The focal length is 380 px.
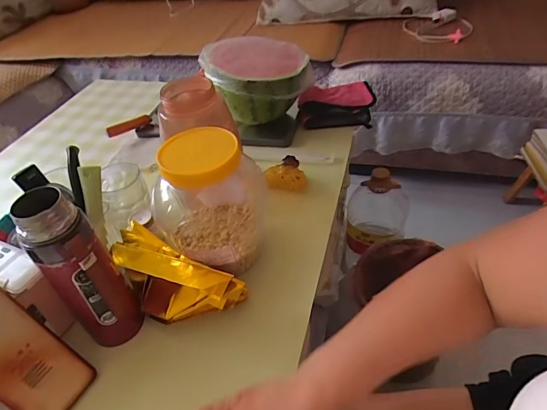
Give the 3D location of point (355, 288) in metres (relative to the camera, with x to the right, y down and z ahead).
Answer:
(0.165, 0.167, 0.774)

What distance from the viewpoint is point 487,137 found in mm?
1152

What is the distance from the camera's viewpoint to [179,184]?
1.393ft

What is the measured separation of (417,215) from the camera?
1.279m

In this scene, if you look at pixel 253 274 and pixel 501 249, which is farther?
pixel 253 274

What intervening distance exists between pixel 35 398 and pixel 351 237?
0.770 m

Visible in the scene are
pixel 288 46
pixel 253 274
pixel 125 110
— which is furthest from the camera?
pixel 125 110

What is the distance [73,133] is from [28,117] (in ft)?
2.302

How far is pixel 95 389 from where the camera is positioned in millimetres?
444

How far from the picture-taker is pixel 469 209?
128.9 cm

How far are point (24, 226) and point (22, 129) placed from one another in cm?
123.5

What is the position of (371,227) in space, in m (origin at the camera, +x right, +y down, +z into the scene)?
(0.299, 0.070, 1.176)

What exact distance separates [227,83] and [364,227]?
0.709 meters

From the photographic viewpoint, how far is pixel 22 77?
1346 millimetres

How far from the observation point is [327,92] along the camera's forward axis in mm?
854

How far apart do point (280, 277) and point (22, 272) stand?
0.317m

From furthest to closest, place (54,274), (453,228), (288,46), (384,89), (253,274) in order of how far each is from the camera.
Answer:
(453,228) > (384,89) > (288,46) > (253,274) > (54,274)

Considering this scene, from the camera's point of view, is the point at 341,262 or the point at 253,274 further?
the point at 341,262

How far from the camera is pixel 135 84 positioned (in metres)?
1.064

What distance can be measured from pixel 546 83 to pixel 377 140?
17.98 inches

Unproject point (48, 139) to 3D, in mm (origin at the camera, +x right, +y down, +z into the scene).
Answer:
(-500, -145, 853)

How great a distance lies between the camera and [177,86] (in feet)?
1.822

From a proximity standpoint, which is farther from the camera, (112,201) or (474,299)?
(112,201)
